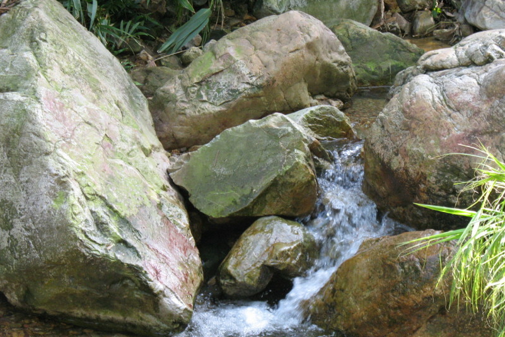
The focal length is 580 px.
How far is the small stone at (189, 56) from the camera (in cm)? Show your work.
Endpoints: (181, 63), (201, 47)
Real size ≈ 25.6 cm
Size in the image = √((201 - 181)² + (63 - 47)²) = 26 px
Distance from the camera = focal length · real size / size in the image = 580 · 25.6 / 26 = 571.1 cm
